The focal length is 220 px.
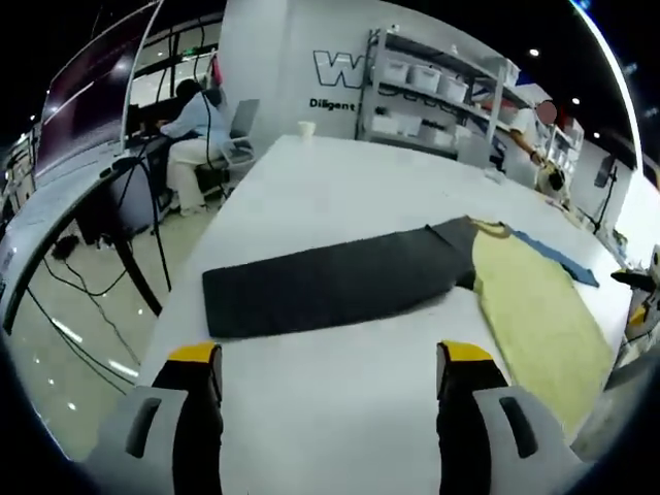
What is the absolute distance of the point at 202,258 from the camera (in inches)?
8.95

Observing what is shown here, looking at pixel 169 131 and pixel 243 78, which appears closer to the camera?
pixel 169 131

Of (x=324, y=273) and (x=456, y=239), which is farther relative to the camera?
(x=456, y=239)

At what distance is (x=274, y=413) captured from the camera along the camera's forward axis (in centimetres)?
11.5

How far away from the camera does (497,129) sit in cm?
239.5

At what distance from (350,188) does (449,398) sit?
0.415 metres

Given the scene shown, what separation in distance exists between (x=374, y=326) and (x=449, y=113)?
321.6 cm

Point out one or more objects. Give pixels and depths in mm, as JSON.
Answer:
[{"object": "dark grey sleeve", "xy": [330, 278], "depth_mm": 226}, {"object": "white table", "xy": [340, 175], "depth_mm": 492}, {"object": "small cup", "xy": [306, 129], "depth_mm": 764}, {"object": "seated person", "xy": [196, 129], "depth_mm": 1324}]

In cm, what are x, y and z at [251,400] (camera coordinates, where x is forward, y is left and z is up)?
(11.9, 5.9, -10.9)

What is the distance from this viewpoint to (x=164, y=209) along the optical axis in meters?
1.582

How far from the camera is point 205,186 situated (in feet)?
5.721

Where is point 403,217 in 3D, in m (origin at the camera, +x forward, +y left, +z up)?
(0.363, -0.120, 0.051)

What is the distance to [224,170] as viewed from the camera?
5.848 ft

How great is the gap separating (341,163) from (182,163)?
1.514m

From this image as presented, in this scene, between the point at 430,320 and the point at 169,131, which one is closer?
the point at 430,320

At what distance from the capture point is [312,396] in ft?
0.427

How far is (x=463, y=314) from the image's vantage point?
20.2 centimetres

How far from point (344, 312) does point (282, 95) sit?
2.572 meters
